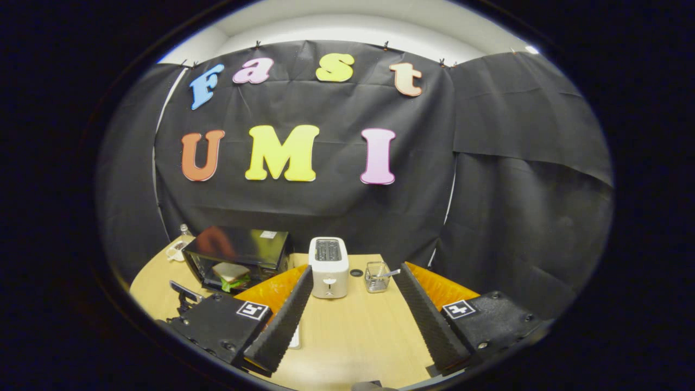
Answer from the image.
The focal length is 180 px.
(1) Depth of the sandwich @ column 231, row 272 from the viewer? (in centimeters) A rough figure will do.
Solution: ~45 centimeters
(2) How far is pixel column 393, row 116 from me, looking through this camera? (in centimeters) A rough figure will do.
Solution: ~77 centimeters
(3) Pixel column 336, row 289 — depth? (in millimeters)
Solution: ~480 millimeters
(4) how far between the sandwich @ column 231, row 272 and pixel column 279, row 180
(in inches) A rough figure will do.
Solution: ~20 inches
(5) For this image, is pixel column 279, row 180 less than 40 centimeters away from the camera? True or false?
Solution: false
